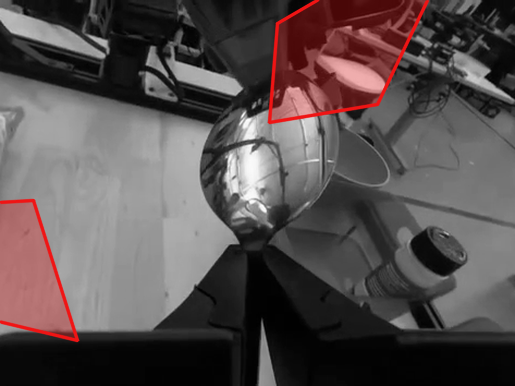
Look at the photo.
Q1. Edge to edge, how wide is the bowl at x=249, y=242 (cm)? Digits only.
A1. 5.1

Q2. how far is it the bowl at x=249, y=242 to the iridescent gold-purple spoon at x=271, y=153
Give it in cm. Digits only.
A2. 2.7

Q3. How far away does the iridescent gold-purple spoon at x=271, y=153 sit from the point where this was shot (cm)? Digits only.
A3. 10.3

